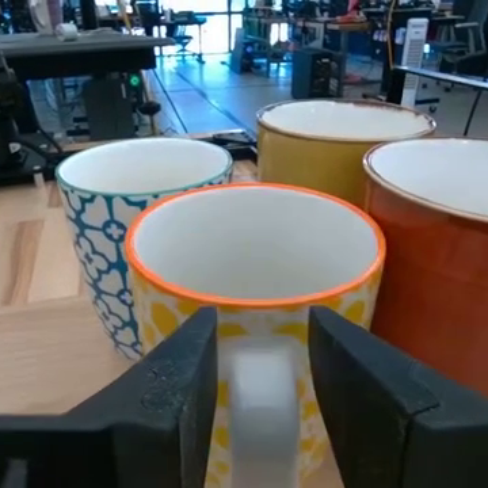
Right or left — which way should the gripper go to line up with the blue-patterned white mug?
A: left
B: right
A
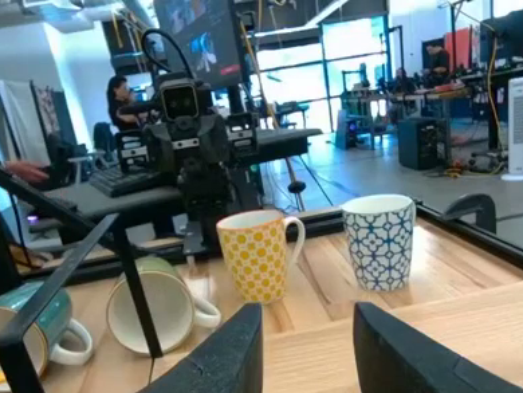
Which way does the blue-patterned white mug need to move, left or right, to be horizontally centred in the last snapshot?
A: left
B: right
A
